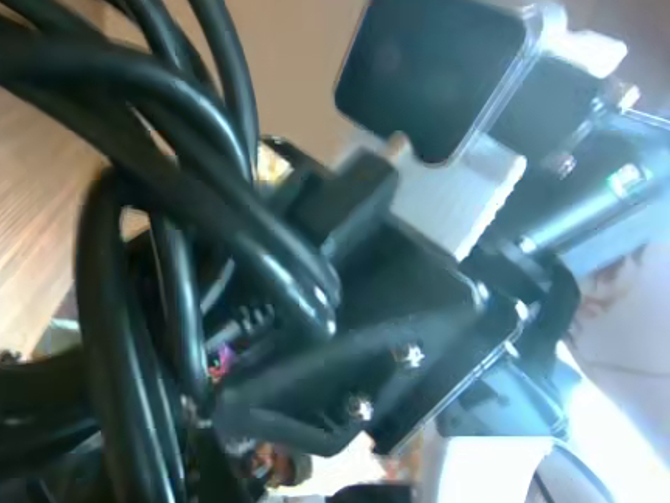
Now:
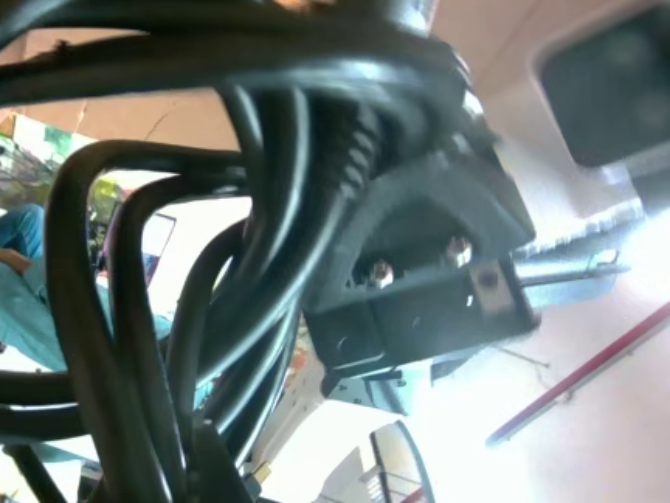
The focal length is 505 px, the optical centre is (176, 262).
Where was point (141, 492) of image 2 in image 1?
on the gripper
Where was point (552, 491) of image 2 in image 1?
out of view
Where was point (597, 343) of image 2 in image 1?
out of view
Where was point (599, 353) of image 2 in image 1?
out of view
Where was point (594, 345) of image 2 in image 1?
out of view
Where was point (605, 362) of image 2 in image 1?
out of view
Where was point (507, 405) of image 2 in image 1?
out of view
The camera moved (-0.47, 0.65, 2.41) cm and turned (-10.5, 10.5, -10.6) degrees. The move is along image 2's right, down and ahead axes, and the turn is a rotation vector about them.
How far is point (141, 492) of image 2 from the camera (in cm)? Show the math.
In image 1: it moves with the camera, so can't triangulate
Estimated depth ≈ 6.5 cm
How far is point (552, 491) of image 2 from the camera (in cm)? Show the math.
In image 1: out of view, so can't triangulate
Estimated depth ≈ 269.7 cm
